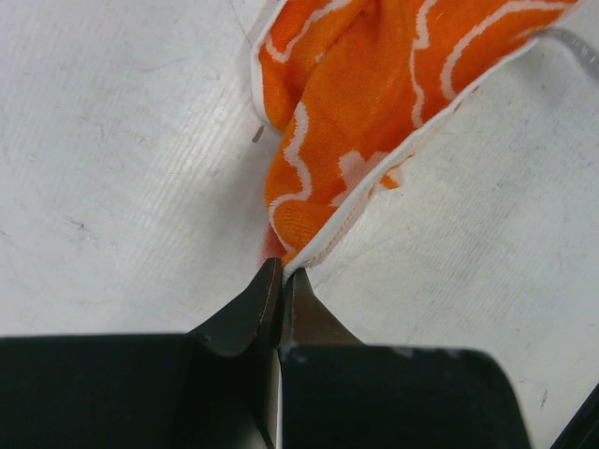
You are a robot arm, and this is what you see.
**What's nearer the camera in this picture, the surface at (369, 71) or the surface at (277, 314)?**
the surface at (277, 314)

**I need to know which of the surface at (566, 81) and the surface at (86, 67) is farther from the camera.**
the surface at (566, 81)

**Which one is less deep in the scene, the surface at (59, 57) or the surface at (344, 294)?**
the surface at (59, 57)

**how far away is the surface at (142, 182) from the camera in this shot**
23 centimetres

